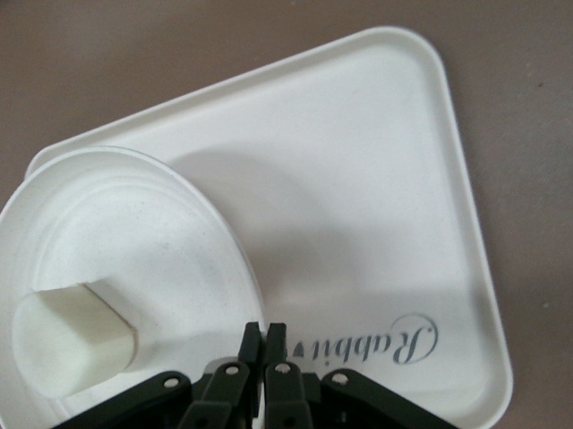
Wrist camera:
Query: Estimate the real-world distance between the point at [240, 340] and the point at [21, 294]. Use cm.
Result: It comes to 14.5 cm.
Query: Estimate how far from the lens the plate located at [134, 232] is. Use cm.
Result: Roughly 19.1 cm.
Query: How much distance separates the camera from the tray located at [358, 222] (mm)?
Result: 201 mm.
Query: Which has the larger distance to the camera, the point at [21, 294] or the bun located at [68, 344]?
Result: That would be the point at [21, 294].
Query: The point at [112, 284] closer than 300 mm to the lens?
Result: yes
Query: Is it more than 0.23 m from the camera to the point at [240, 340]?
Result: no
